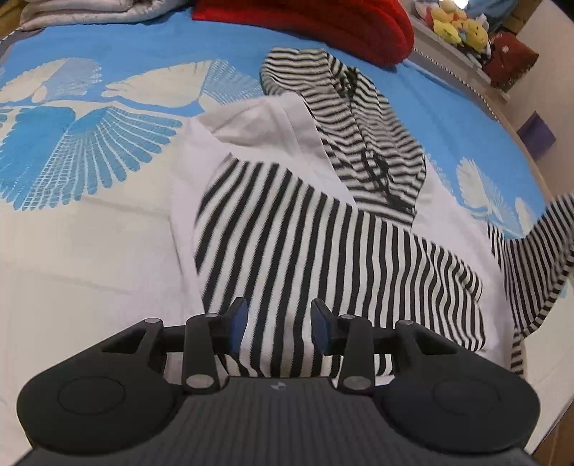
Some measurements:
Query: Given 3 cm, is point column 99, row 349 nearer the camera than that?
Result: no
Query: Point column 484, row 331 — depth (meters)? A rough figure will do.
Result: 0.28 m, roughly.
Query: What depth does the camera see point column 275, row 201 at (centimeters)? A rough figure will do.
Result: That's 25 cm.
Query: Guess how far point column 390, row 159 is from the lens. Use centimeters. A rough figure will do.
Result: About 35 cm from the camera.
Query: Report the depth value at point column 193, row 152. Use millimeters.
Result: It's about 245 mm away.
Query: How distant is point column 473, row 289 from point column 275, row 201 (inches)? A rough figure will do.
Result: Close to 12 in.
